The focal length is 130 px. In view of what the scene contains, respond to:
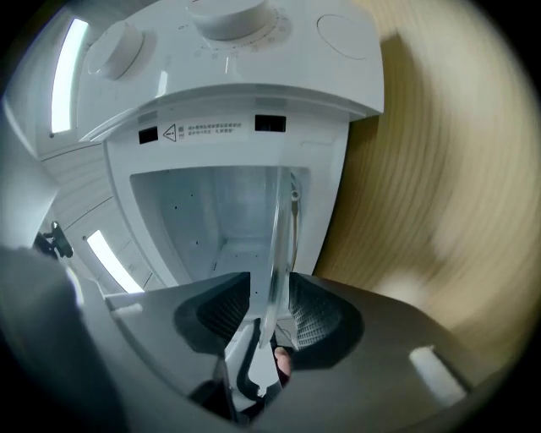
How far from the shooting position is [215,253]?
1.079 feet

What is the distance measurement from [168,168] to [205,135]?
0.041 meters

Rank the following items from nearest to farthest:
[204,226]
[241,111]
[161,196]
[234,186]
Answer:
[241,111] → [161,196] → [204,226] → [234,186]

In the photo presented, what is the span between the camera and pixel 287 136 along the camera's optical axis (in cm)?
8.3

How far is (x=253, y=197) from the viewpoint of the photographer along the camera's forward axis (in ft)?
1.168

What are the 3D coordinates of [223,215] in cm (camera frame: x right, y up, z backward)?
(-14.3, 0.0, -36.7)

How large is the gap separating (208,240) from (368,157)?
33.5cm

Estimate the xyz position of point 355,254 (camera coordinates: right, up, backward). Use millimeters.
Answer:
(85, -40, -114)

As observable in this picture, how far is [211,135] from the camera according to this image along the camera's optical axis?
0.077 m

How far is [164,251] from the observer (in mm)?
133

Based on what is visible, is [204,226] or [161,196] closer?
[161,196]

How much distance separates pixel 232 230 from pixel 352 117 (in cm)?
38.8

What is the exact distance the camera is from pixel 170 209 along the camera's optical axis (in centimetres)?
15.3

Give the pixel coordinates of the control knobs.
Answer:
(224, 13)

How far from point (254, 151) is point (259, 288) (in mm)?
292

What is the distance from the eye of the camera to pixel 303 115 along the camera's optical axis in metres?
0.076

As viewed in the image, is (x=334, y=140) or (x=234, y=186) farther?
(x=234, y=186)

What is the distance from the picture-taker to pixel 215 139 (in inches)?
3.10
